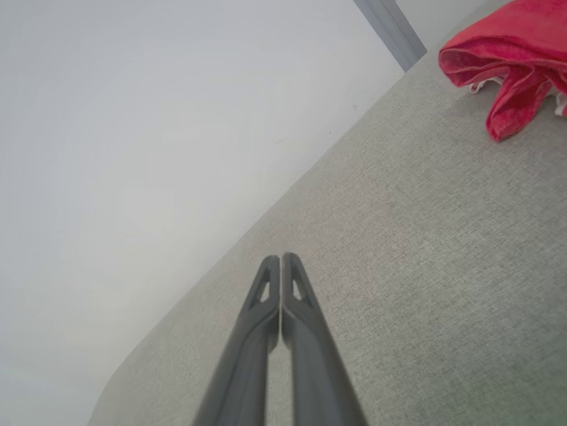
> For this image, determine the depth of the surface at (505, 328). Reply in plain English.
Its depth is about 14.5 centimeters.
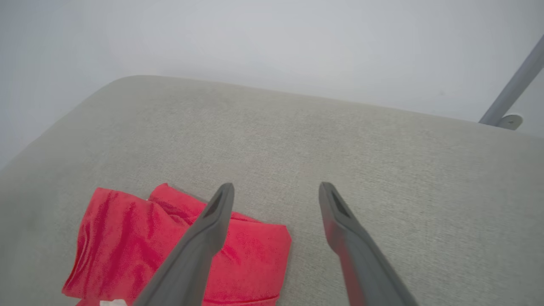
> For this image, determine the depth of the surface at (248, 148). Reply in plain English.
Its depth is about 33.9 centimeters.
